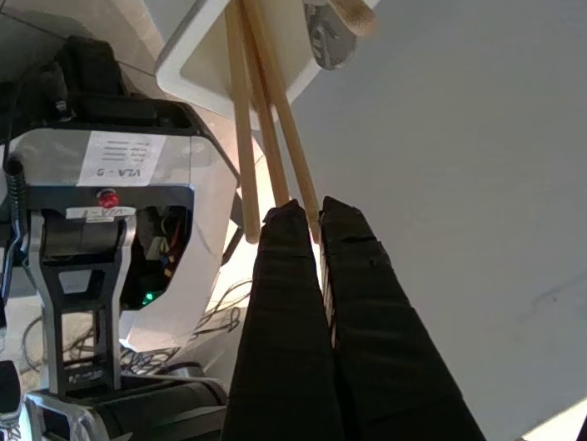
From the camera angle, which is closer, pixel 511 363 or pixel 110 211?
pixel 511 363

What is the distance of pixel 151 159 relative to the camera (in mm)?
732

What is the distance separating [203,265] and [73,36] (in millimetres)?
423

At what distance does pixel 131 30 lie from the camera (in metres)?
0.889

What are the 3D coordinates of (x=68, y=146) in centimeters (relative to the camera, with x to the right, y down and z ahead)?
(-27.5, -9.0, 64.6)

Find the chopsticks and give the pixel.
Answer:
(265, 128)

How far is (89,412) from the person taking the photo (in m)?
0.579

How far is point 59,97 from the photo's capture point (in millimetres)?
634

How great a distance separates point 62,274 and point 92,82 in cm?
31.0

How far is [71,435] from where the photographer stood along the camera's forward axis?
636mm

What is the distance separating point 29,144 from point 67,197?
10.5 cm

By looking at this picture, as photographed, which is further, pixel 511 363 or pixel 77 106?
pixel 77 106

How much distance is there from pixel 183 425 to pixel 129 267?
460mm

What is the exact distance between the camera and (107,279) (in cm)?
88.4

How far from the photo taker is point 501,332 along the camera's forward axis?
0.237m

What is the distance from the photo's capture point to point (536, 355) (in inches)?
8.93

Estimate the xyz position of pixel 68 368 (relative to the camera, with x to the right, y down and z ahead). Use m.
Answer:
(-0.374, 0.246, 0.864)
